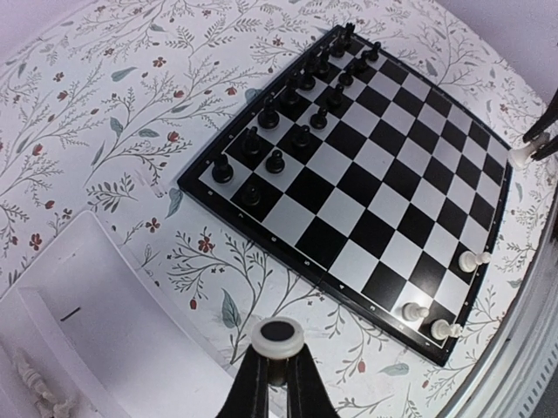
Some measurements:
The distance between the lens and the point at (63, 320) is 20 cm.
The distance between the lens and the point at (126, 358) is 20 cm.
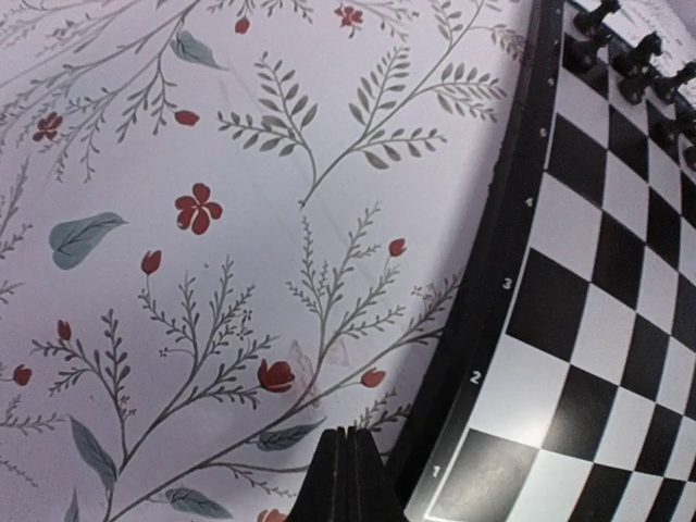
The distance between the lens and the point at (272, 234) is 12 cm.
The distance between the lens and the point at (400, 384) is 12 cm.
